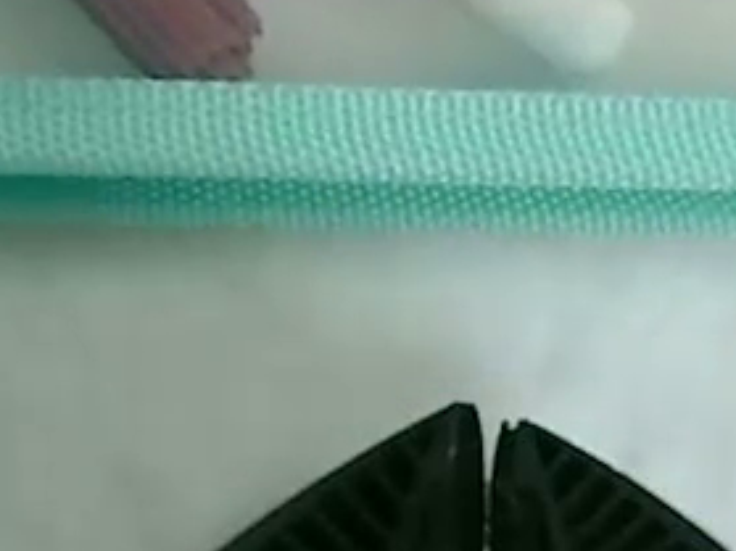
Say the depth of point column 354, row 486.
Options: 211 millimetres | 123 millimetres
123 millimetres

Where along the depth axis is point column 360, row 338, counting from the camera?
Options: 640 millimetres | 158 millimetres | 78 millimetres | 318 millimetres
158 millimetres

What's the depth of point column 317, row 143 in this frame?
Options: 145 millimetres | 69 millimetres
145 millimetres

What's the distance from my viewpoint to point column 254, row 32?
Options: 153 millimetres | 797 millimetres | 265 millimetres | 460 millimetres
153 millimetres

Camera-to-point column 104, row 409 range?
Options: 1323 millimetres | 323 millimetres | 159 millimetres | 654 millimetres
159 millimetres

